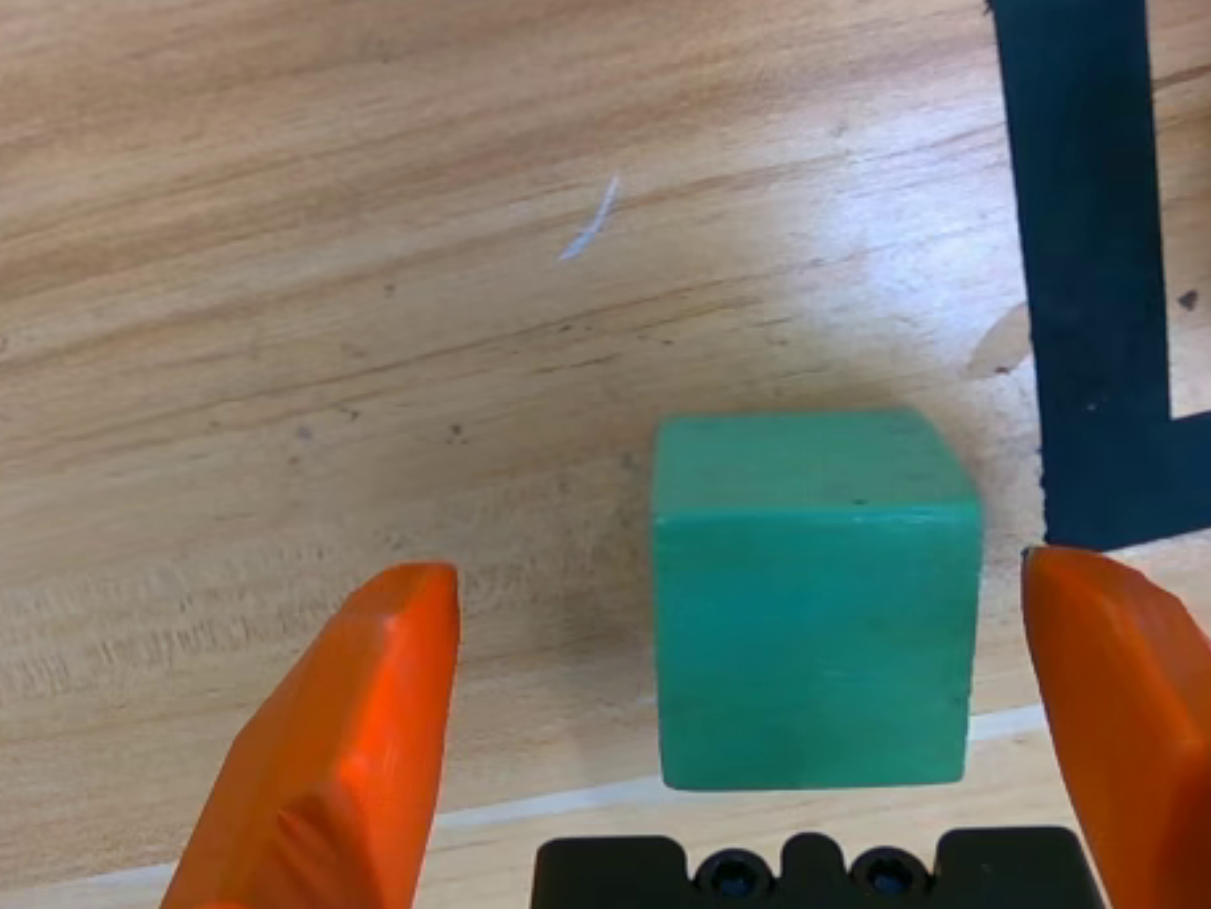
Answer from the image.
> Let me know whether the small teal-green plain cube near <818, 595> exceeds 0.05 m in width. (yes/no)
no
